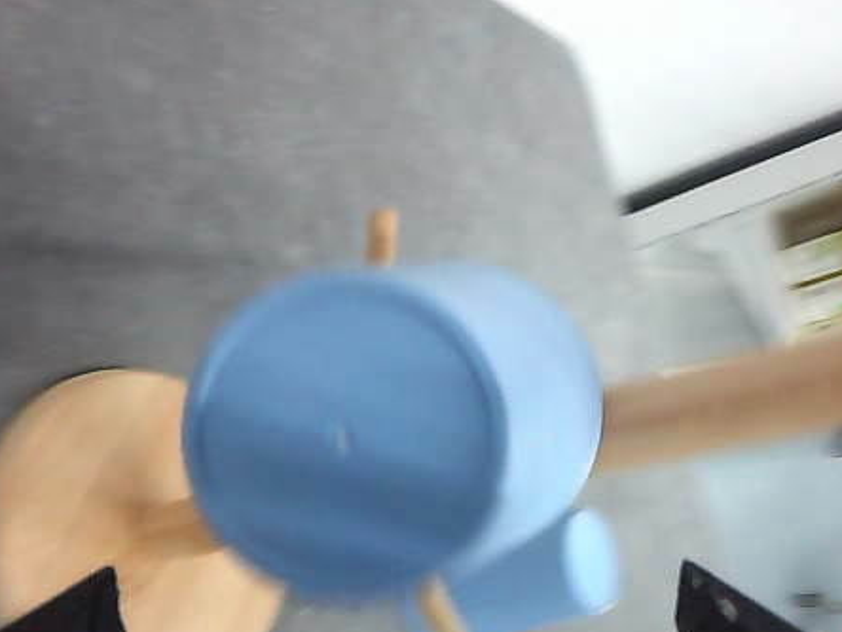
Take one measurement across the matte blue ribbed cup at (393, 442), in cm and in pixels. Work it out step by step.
Real span ~ 5.4 cm
Edges: (383, 269), (403, 589)
Apparent span = sqrt((403 - 383)**2 + (589 - 269)**2) = 321 px
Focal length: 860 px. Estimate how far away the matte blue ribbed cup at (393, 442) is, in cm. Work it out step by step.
Depth = focal length * real span / apparent span = 860 * 5.4 / 321 = 14.5 cm
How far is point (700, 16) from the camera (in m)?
0.994
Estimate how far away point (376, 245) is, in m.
0.306
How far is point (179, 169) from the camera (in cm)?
46.1
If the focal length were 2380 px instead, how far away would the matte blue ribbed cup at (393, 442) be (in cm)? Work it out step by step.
Depth = focal length * real span / apparent span = 2380 * 5.4 / 321 = 40.0 cm
